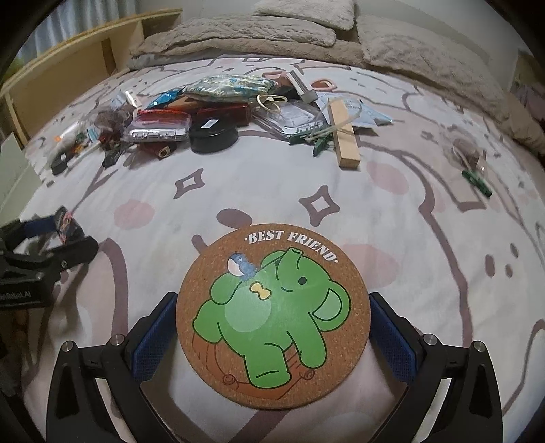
In this photo, of pixel <408, 148> and pixel <113, 314>, the one closer to the camera is pixel <113, 314>.
In the real scene, pixel <308, 364> and pixel <408, 148> are separated by 24.3 cm, point to point.
distance from pixel <100, 228> to pixel <113, 314> is roughly 8.0 cm
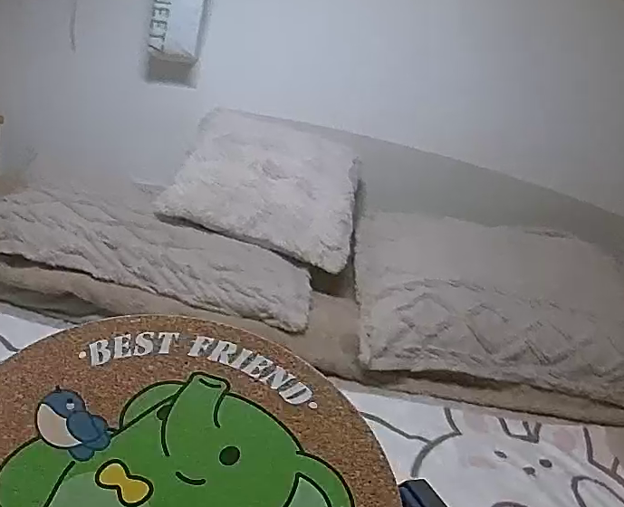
In this photo, of pixel <439, 382> and pixel <130, 201>, the one closer to the camera is pixel <439, 382>.
In the real scene, pixel <457, 404> and pixel <130, 23> are separated by 112.3 cm, point to point.
distance from pixel <479, 302> to pixel <604, 495> is roughly 42.9 cm
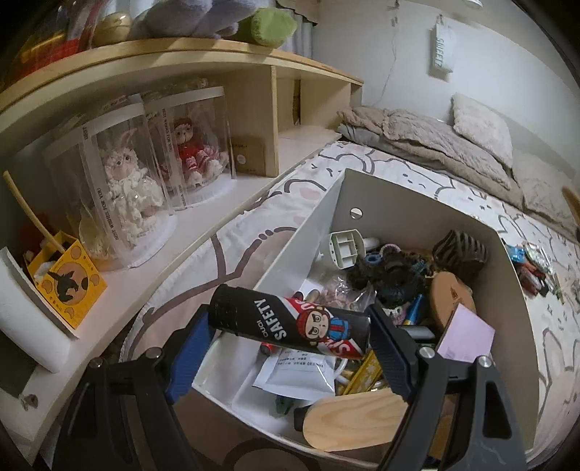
In this photo, of pixel <106, 176> and pixel <396, 411>, the one closer to the camera is pixel <396, 411>.
In the real scene, pixel <106, 176> and pixel <396, 411> are separated by 40.9 cm, point to point.
distance from pixel <290, 419> to pixel <407, 197> is roughly 30.4 cm
